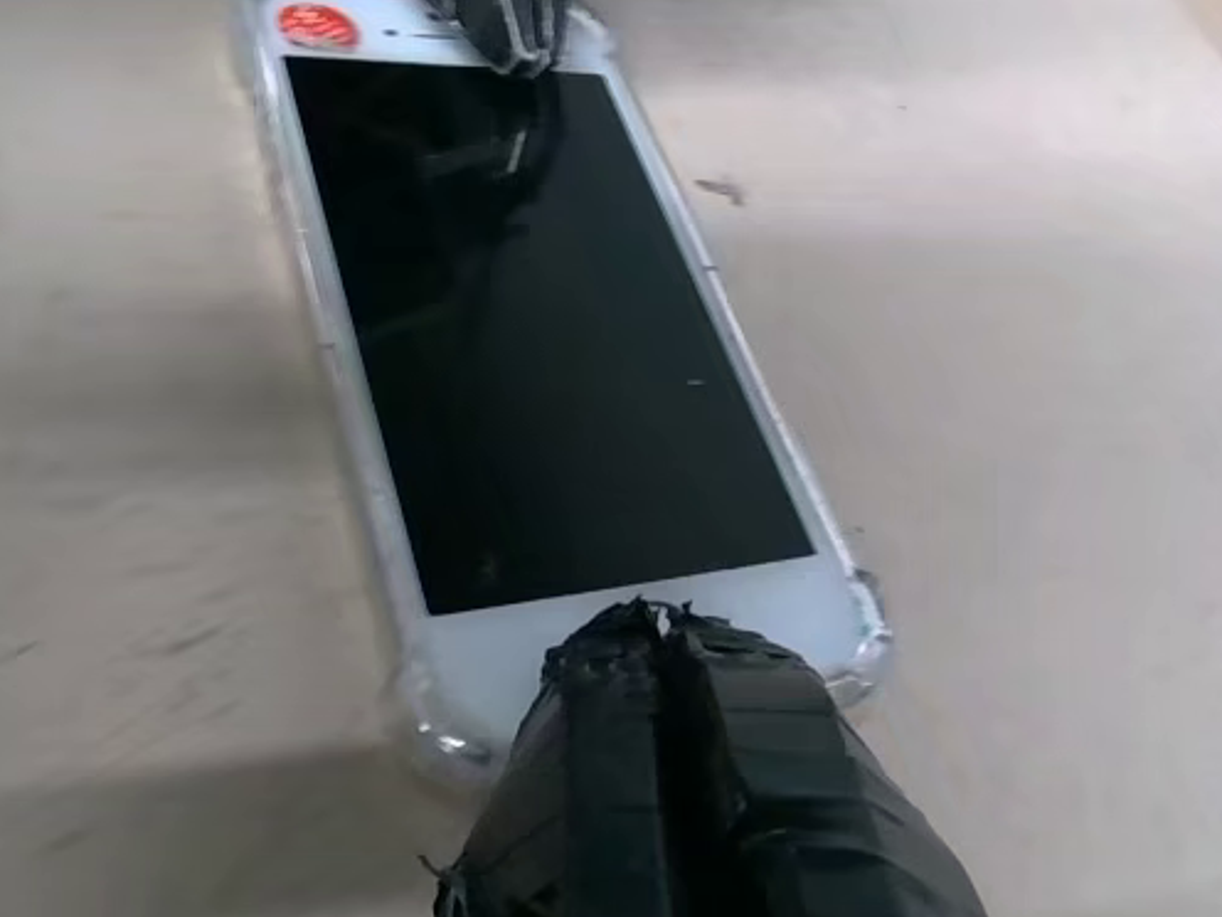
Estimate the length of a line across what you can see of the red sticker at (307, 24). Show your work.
Physical size ≈ 1.1 cm
Opposite edges: (276, 22), (357, 28)
Size in the image = √((357 - 276)² + (28 - 22)²) = 81 px
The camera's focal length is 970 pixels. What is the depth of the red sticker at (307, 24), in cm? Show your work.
Depth = focal length · physical size / size in the image = 970 · 1.1 / 81 = 13.2 cm
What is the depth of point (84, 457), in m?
0.105
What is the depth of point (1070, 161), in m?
0.192
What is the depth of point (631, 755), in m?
0.069
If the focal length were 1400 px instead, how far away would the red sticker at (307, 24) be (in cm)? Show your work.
Depth = focal length · physical size / size in the image = 1400 · 1.1 / 81 = 19.0 cm
